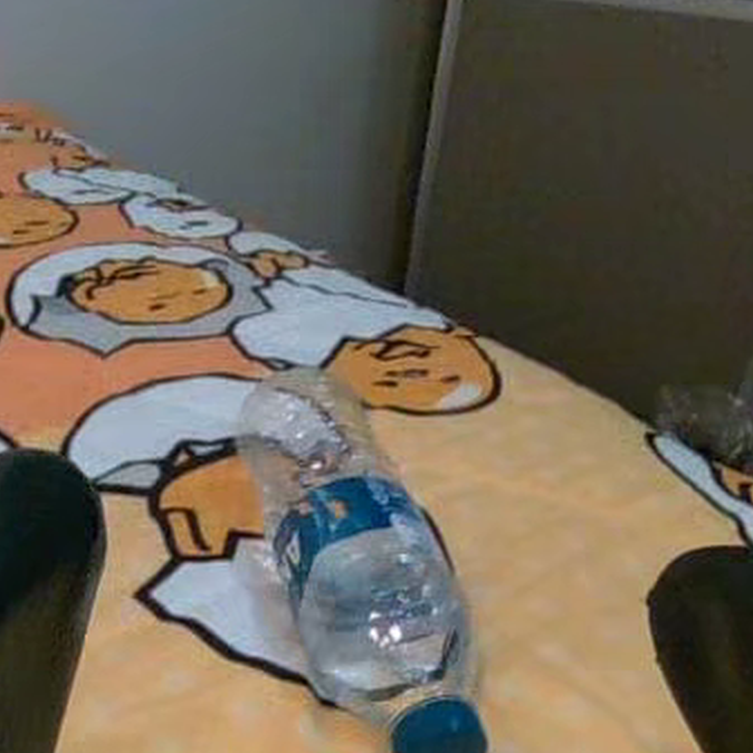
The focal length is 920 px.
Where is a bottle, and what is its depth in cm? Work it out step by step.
Position in the image: (358, 573)
Opposite edges: (288, 600), (444, 552)
Size in pixels = √((444 - 288)² + (600 - 552)²) = 163 px
Real size ≈ 6.1 cm
Distance = focal length · real size / size in pixels = 920 · 6.1 / 163 = 34.4 cm
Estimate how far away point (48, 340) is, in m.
0.557
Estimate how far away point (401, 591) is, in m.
0.323
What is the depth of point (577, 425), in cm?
51.4
